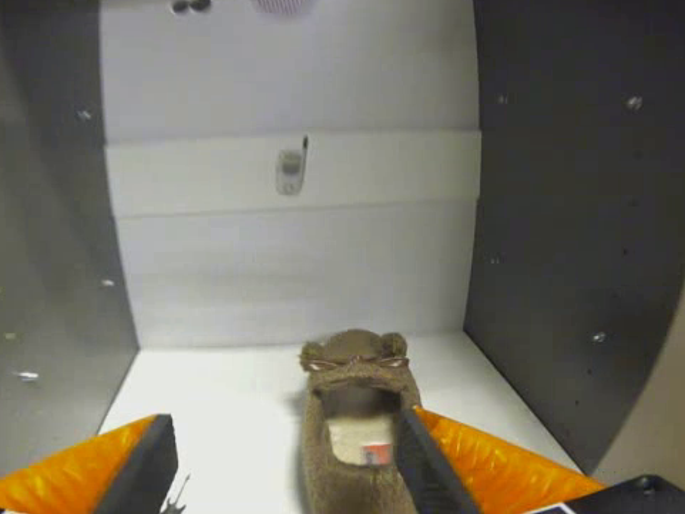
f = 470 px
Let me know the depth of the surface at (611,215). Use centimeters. 24.6 centimeters
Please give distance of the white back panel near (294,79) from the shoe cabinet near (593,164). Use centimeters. 25.8 centimeters
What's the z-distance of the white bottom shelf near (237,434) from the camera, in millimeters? 318 millimeters
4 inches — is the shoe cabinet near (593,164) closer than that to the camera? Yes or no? no
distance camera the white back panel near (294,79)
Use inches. 14.8 inches
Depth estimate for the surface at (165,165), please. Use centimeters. 38.2 centimeters
